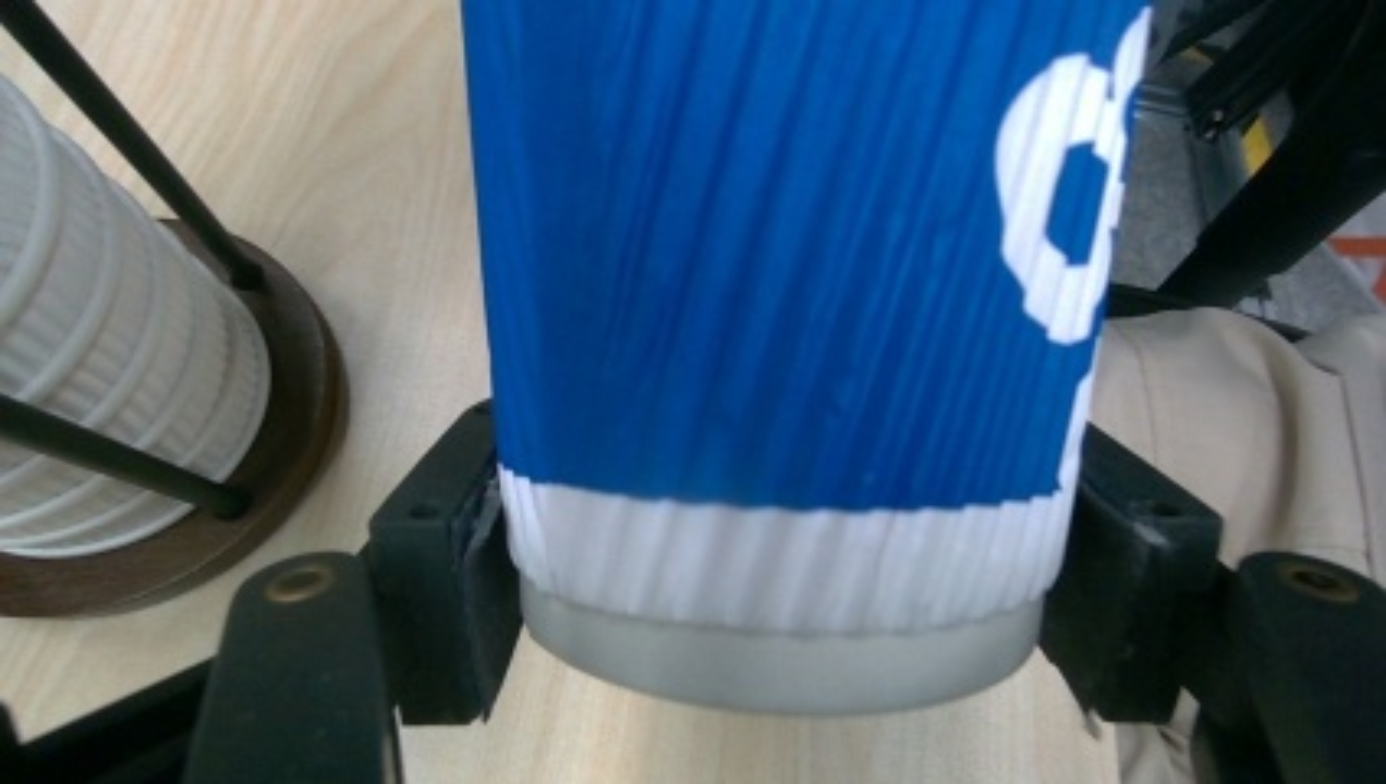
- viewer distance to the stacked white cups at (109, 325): 129mm
